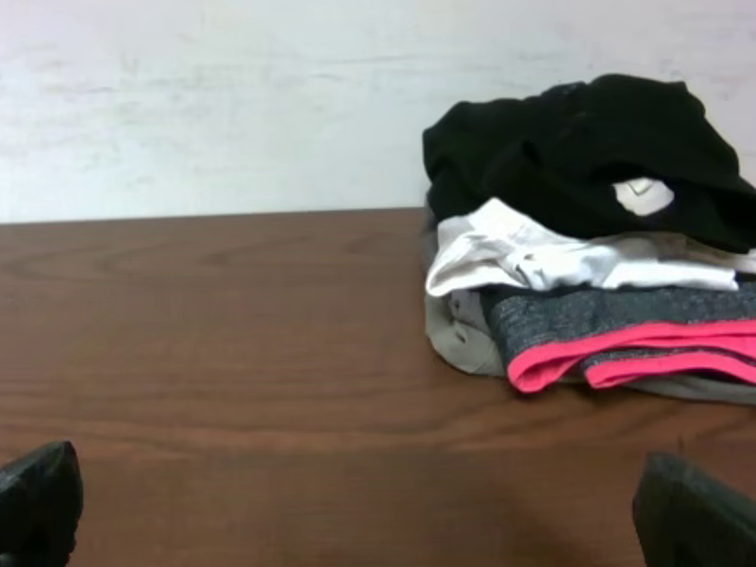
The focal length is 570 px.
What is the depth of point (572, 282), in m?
0.34
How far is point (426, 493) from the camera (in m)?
0.29
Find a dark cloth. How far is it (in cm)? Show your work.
Position in the image: (569, 122)
Edge pixels: (422, 140), (737, 168)
Span in the image = sqrt((737 - 422)**2 + (168 - 140)**2) = 316 px
Real span ~ 23.0 cm
Distance = focal length * real span / span in the image = 570 * 23.0 / 316 = 41.5 cm
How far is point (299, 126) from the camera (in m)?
0.57
